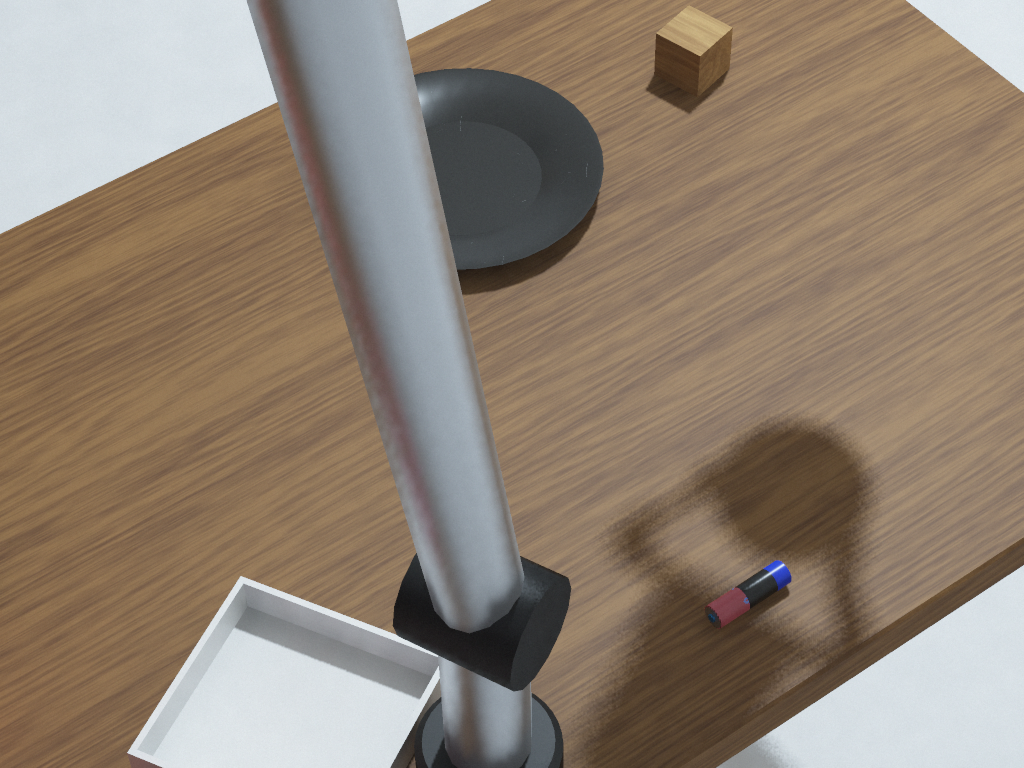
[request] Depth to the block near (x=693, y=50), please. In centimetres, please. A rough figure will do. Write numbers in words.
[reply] One hundred forty-four centimetres.
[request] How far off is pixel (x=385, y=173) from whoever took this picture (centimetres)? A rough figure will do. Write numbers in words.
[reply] Seventy centimetres.
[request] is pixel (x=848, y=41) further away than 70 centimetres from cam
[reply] Yes.
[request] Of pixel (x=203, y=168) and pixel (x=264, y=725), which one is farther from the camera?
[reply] Pixel (x=203, y=168).
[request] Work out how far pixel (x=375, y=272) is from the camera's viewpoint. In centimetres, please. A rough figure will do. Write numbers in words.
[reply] Seventy-five centimetres.
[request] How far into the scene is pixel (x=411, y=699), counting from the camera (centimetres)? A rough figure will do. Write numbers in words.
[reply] One hundred sixteen centimetres.
